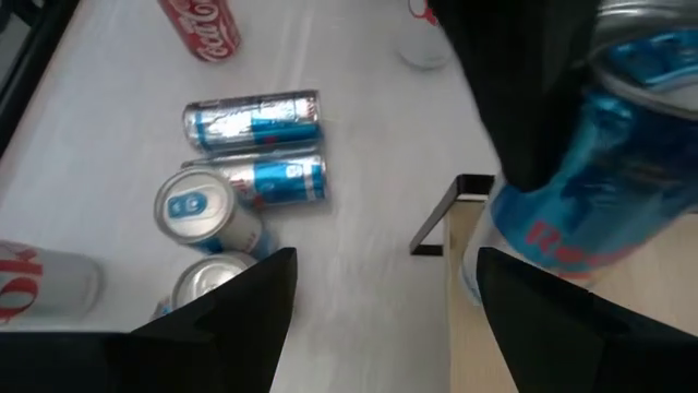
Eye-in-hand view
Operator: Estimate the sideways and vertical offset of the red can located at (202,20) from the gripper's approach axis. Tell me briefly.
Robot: It's 16.7 centimetres left and 10.7 centimetres up.
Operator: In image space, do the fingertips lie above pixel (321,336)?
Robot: Yes.
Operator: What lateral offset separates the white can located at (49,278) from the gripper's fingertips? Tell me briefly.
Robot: Around 25.6 centimetres left.
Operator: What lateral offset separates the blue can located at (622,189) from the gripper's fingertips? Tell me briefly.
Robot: Around 5.9 centimetres right.
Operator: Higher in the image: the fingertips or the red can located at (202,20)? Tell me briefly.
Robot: In the image, the red can located at (202,20) appears higher than the fingertips.
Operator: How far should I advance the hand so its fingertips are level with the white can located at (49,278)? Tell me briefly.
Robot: 14.6 centimetres ahead.
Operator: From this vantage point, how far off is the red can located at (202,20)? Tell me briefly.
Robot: 36.2 centimetres.
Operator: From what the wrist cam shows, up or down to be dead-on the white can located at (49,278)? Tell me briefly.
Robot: Down, in the camera frame.
